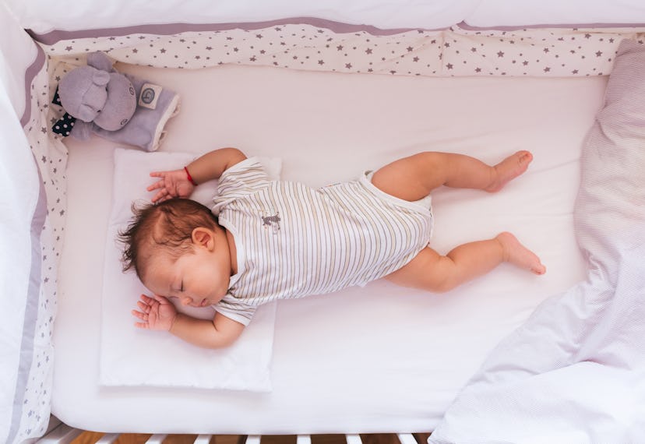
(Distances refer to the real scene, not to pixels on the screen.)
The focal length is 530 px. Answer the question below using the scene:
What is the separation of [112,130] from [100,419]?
638mm

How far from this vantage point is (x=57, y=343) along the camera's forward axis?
1.17m

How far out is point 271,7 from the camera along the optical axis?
912 millimetres

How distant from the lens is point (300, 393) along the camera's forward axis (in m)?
1.18

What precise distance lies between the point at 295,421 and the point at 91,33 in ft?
2.93

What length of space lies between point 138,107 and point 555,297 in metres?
1.04

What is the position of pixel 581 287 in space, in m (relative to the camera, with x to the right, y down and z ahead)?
(0.59, 0.15, 1.20)

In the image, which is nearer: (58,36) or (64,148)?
(58,36)

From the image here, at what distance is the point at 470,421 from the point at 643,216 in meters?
0.59

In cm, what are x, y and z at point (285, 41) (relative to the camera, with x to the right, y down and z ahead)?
(-8, -39, 114)

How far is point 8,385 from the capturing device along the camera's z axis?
935 millimetres

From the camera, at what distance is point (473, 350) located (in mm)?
1215

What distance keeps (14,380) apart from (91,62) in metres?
0.64

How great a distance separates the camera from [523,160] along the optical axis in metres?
1.21

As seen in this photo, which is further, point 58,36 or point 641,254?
point 641,254

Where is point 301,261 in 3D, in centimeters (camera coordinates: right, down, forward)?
(-5, 8, 112)

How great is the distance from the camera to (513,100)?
126 centimetres

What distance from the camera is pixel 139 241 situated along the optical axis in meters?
1.04

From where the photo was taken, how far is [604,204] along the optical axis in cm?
120

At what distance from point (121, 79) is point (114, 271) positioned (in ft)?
1.38
